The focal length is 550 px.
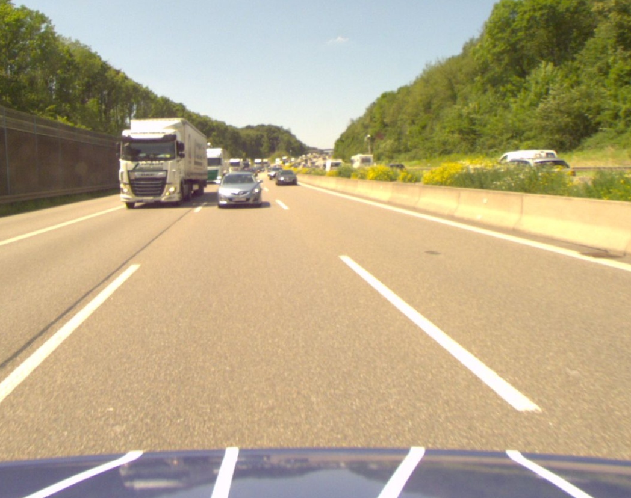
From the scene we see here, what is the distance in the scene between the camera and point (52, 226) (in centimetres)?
1660

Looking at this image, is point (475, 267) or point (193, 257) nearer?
point (475, 267)

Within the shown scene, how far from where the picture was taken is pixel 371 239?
1262 cm

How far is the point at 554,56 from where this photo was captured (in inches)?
3148

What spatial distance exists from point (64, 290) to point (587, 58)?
7153 cm

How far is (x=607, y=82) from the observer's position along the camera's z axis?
208 feet

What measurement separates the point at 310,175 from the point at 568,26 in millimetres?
44380

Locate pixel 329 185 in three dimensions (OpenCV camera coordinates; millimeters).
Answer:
(670, -4623, 39157)

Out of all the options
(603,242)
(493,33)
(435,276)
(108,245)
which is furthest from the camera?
(493,33)

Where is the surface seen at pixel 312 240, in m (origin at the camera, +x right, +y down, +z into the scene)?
(-0.18, -0.25, 12.46)

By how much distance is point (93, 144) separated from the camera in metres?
39.1

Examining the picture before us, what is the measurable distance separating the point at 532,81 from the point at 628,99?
15856 mm

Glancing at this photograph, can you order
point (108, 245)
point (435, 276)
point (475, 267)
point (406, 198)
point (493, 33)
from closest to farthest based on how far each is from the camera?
point (435, 276)
point (475, 267)
point (108, 245)
point (406, 198)
point (493, 33)

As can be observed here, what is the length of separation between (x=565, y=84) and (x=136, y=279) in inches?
2463

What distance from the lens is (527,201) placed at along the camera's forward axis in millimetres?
12526

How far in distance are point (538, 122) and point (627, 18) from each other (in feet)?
40.2

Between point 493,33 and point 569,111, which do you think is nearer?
point 569,111

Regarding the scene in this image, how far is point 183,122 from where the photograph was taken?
80.7 feet

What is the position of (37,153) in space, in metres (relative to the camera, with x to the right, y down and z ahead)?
(-15.69, -5.29, 28.21)

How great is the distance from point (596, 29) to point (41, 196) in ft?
212

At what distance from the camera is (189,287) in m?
7.78

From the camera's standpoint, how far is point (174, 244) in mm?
12069

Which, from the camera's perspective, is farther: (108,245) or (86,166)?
(86,166)
